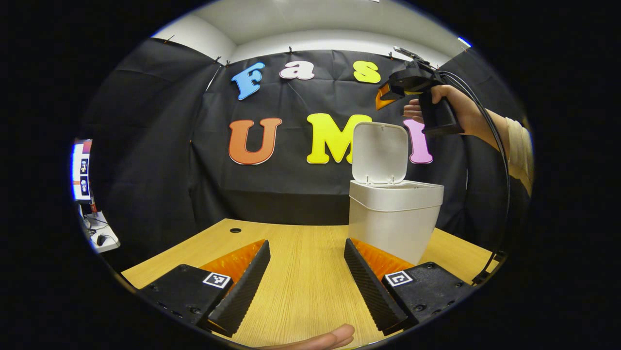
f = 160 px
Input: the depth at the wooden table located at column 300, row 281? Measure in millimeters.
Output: around 295 mm
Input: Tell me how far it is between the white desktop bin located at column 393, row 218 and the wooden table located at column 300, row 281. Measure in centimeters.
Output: around 26.8 cm
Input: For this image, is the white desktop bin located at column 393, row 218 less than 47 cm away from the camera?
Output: yes
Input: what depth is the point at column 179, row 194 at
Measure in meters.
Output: around 0.632 m
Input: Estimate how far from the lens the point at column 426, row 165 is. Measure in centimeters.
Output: around 71.0 cm
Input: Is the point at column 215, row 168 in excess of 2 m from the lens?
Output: no
